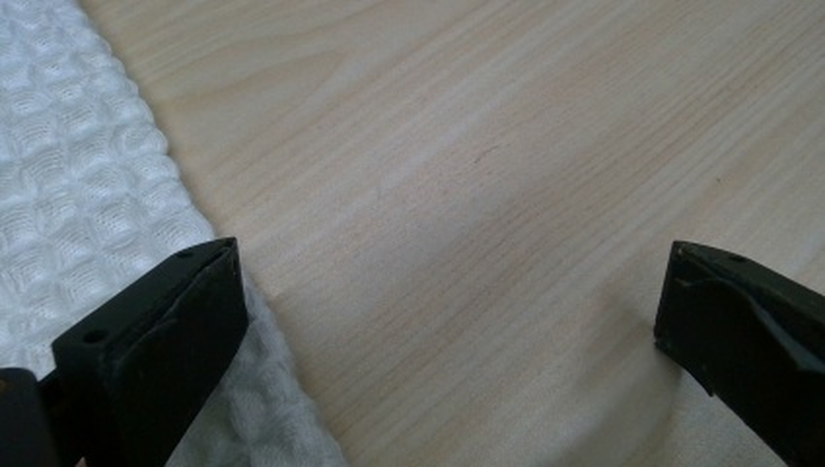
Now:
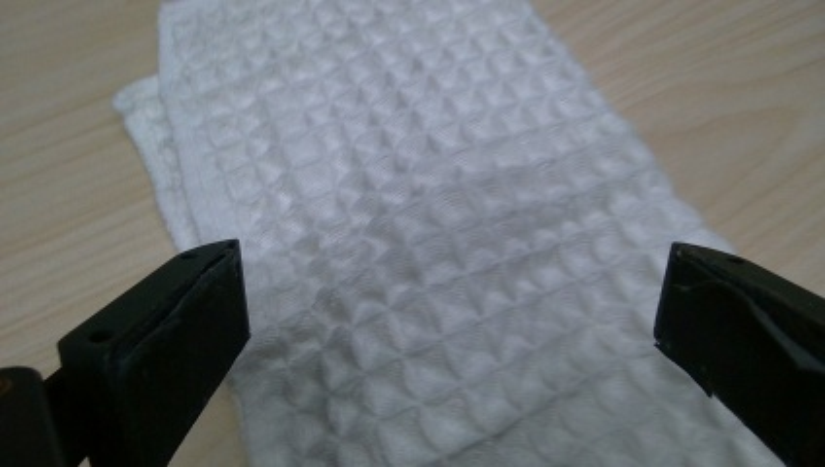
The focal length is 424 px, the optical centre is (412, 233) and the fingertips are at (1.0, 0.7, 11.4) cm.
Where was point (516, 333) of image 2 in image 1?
out of view
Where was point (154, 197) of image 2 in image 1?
out of view
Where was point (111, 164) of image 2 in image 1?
out of view
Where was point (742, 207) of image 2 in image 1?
[261, 156]
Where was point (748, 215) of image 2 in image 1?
[264, 163]
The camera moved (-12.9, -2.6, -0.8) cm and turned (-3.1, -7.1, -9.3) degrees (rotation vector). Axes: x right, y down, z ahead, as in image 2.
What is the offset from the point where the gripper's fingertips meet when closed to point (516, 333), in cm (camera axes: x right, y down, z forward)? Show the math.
Match in image 1: out of view, so can't triangulate
Estimated depth ≈ 12.1 cm
Right of the camera = (x − centre x) × depth / focal length = (516 − 412) × 12.1 / 424 = 3.0 cm
Down from the camera = (y − centre y) × depth / focal length = (333 − 233) × 12.1 / 424 = 2.9 cm
Offset = (right, down, depth) − fingertips = (3.0, 2.9, 12.1) − (1.0, 0.7, 11.4) = (2.0, 2.2, 0.7) cm
Is that point where the fingertips would close? no
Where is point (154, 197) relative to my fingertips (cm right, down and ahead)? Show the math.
Match in image 1: out of view, so can't triangulate
Estimated depth ≈ 14.7 cm
Right of the camera = (x − centre x) × depth / focal length = (154 − 412) × 14.7 / 424 = -8.9 cm
Down from the camera = (y − centre y) × depth / focal length = (197 − 233) × 14.7 / 424 = -1.2 cm
Offset = (right, down, depth) − fingertips = (-8.9, -1.2, 14.7) − (1.0, 0.7, 11.4) = (-9.9, -1.9, 3.3) cm
Is that point where the fingertips would close? no
